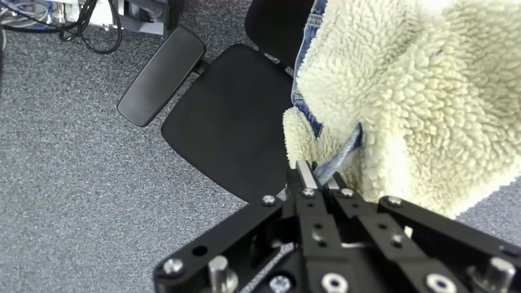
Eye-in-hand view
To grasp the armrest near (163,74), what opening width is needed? Around 8.1 centimeters.
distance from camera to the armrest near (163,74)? Around 60.1 centimeters.
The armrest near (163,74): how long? Around 23.7 centimeters.
